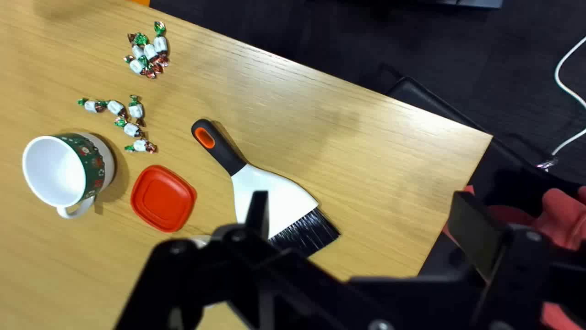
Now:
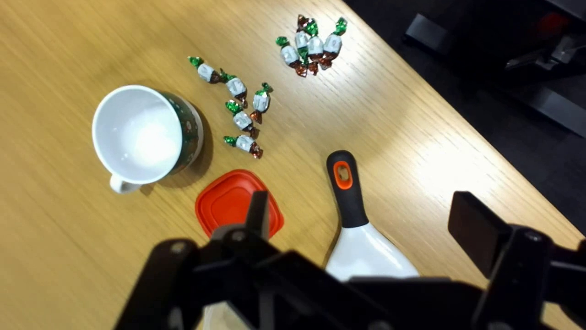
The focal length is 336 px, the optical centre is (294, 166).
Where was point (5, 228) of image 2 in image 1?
[27, 279]
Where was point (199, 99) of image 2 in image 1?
[98, 127]
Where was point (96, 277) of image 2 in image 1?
[98, 288]
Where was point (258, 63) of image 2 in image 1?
[122, 83]
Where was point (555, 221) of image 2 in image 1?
[378, 102]
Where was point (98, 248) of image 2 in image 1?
[89, 267]
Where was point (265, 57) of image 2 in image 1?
[124, 76]
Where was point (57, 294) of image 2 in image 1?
[81, 312]
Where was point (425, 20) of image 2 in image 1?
out of view
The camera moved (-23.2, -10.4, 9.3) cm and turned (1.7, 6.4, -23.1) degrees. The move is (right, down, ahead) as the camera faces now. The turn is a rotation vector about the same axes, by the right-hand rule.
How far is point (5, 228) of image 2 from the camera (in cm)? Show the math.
Same point in image 1: (27, 279)
Lens distortion: small
With the camera's turn undone = (27, 279) rotated by (-1.7, -6.4, 23.1) degrees = (-71, 167)
Disparity in x = -71 - 5 = -76 px
Pixels from centre = -71 - 294 = -365 px
Depth = (focal length · move right - pixels from centre · move ahead) / disparity = (336 · (-23.2) - (-365) · 9.3) / (-76) = (-7795.2 - (-3394.5)) / (-76) = -4400.7 / (-76) = 57.9 cm
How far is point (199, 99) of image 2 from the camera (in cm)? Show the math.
Same point in image 1: (98, 127)
Lens distortion: small
With the camera's turn undone = (98, 127) rotated by (-1.7, -6.4, 23.1) degrees = (79, 48)
Disparity in x = 79 - 199 = -120 px
Pixels from centre = 79 - 294 = -215 px
Depth = (focal length · move right - pixels from centre · move ahead) / disparity = (336 · (-23.2) - (-215) · 9.3) / (-120) = (-7795.2 - (-1999.5)) / (-120) = -5795.7 / (-120) = 48.3 cm
